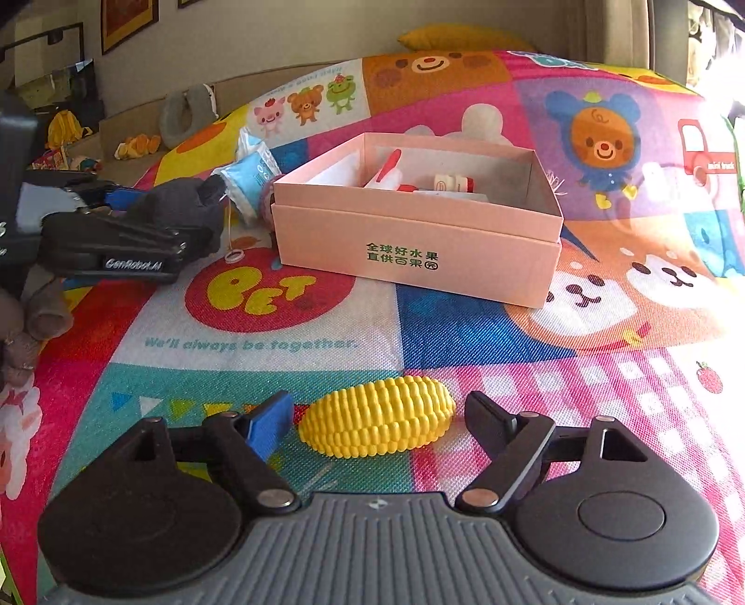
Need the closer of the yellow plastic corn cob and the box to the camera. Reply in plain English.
Checking the yellow plastic corn cob against the box, the one with less depth is the yellow plastic corn cob.
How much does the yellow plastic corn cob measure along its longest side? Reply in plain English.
The longest measurement of the yellow plastic corn cob is around 0.066 metres.
